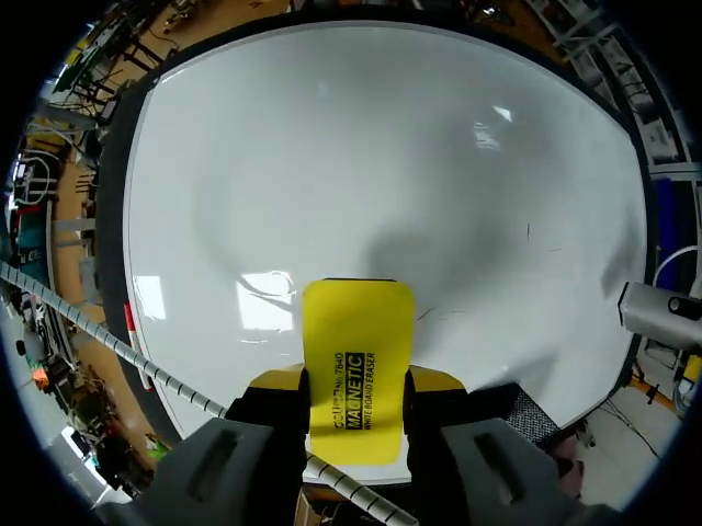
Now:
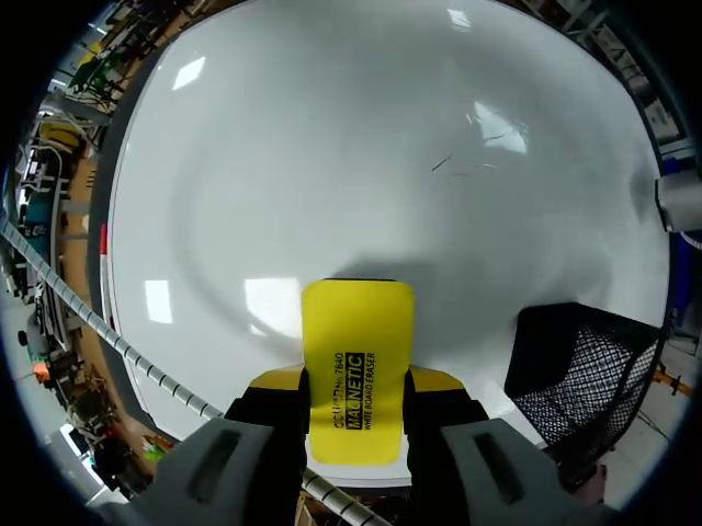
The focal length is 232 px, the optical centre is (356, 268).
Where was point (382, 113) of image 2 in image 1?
[384, 270]
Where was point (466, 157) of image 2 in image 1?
[446, 305]
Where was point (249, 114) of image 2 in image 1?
[264, 253]
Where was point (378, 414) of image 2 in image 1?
moved
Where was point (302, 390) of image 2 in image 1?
on the gripper
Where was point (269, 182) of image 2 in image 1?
[295, 324]
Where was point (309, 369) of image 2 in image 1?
on the gripper
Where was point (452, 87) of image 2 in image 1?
[450, 230]
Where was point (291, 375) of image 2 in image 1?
on the gripper
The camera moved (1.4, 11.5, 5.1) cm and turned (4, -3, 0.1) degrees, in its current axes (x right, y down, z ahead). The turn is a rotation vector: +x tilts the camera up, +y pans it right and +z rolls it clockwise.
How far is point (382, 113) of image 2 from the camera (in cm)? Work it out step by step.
Same point in image 1: (384, 270)
Lens distortion: too large to triangulate
Estimated depth ≈ 12.6 cm
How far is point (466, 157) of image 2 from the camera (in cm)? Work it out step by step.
Same point in image 1: (446, 305)
Lens distortion: too large to triangulate
Estimated depth ≈ 12.4 cm
